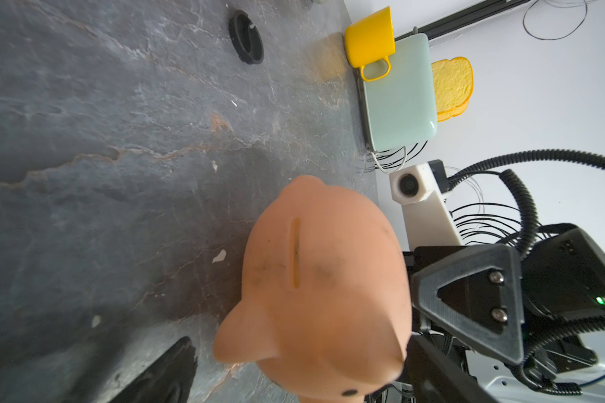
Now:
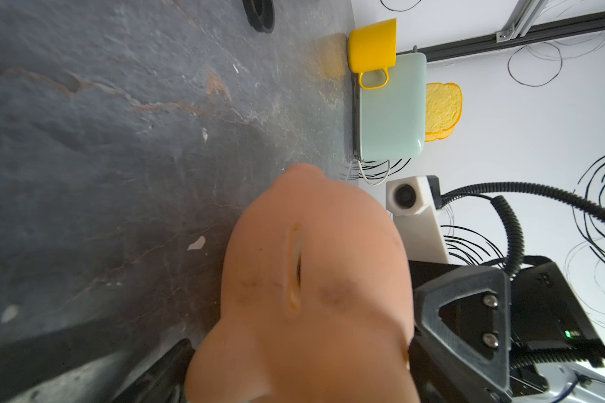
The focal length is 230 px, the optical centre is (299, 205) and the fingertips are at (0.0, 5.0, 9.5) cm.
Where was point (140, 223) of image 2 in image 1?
[173, 246]
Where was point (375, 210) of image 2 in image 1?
[364, 205]
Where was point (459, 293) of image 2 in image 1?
[459, 274]
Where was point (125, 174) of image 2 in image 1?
[157, 211]
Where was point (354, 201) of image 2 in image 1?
[345, 200]
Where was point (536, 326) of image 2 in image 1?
[565, 296]
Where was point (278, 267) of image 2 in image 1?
[282, 252]
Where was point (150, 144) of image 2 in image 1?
[173, 184]
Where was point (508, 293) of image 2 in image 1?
[516, 267]
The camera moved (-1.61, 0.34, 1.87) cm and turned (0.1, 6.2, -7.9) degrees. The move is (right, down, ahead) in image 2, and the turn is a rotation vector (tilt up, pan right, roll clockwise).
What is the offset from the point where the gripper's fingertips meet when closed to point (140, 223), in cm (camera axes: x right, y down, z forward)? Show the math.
Match in image 1: (173, 246)
Lens distortion: small
With the camera's turn undone = (173, 246) rotated by (-0.1, -6.2, 7.9) degrees = (134, 229)
Parallax in x = 134 - 140 = -6 px, too small to triangulate
Estimated depth ≈ 9.2 cm
Right of the camera = (x - centre x) · depth / focal length = (140 - 299) · 9.2 / 230 = -6.4 cm
Down from the camera = (y - centre y) · depth / focal length = (223 - 205) · 9.2 / 230 = 0.7 cm
Offset = (right, down, depth) - fingertips = (-6.4, 0.7, 9.2) - (0.0, 5.0, 9.5) = (-6.4, -4.3, -0.3) cm
Is that point where the fingertips would close? no
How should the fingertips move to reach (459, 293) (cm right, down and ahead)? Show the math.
Match in image 1: (459, 274)
Lens distortion: small
With the camera's turn undone = (459, 274) rotated by (-0.1, -6.2, 7.9) degrees = (415, 288)
Parallax in x = 415 - 459 = -44 px
Pixels from centre = 415 - 299 = 116 px
Depth = (focal length · move right - pixels from centre · move ahead) / parallax = (230 · (-1.61) - 116 · 1.87) / (-44) = (-370.3 - 216.92) / (-44) = -587.22 / (-44) = 13.3 cm
Right of the camera ≈ 9.3 cm
Down from the camera ≈ 4.8 cm
Offset = (right, down, depth) - fingertips = (9.3, 4.8, 13.3) - (0.0, 5.0, 9.5) = (9.3, -0.2, 3.8) cm
Is that point where the fingertips would close? no
